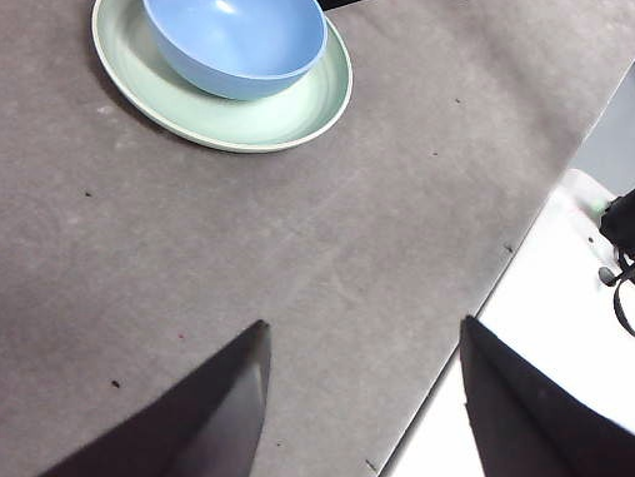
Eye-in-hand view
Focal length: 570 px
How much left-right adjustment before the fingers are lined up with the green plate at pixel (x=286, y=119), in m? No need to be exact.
Around 0.07 meters to the left.
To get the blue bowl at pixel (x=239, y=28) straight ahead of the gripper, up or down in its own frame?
Move up.
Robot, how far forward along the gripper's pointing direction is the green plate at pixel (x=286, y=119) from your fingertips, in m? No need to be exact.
Approximately 0.35 meters.
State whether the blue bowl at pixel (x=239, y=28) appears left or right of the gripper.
Left, no doubt.
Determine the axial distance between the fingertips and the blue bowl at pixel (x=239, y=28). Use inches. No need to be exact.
16 inches or so.
